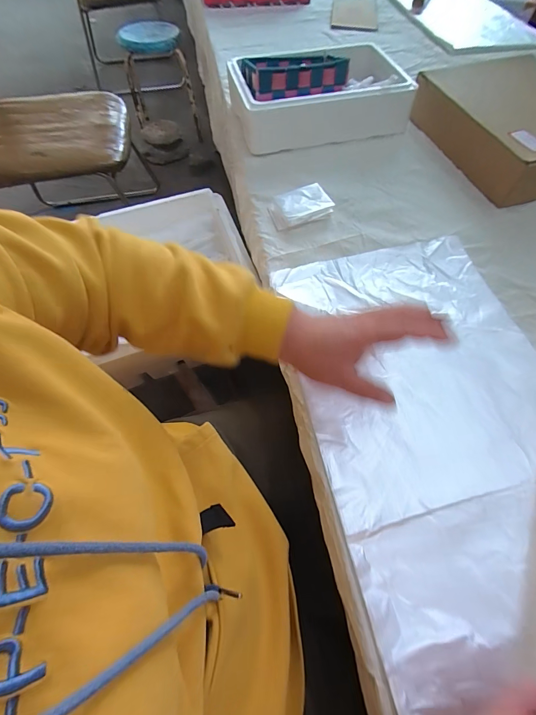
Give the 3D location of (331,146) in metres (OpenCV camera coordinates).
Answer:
(0.125, -0.413, 0.625)

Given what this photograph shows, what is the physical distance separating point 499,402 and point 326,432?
0.690ft

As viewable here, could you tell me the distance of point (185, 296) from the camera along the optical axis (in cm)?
31.4

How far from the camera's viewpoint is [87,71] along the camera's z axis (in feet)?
5.801

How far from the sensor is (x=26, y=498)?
0.179 metres

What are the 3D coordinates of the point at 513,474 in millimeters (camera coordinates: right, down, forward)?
(262, 122, 359)

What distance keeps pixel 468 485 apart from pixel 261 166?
2.018 feet

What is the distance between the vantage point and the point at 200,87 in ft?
4.735

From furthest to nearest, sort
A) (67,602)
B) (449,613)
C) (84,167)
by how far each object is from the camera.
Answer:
(84,167) > (449,613) > (67,602)

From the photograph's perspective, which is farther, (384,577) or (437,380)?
(437,380)

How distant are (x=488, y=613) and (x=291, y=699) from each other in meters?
0.193

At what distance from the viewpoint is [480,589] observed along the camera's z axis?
1.050 feet

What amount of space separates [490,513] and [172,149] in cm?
165.5

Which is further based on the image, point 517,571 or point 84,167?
point 84,167

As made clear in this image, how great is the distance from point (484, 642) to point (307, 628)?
22.6 cm

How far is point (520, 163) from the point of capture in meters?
0.466

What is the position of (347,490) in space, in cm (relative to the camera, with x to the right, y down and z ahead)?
(8.4, 13.5, 35.7)

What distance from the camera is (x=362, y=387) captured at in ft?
1.071

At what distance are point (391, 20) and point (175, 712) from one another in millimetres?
1335

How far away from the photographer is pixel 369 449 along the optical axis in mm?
378

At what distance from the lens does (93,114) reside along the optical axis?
3.348 feet

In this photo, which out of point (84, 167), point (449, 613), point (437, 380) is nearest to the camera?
point (449, 613)

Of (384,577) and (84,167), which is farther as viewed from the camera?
(84,167)
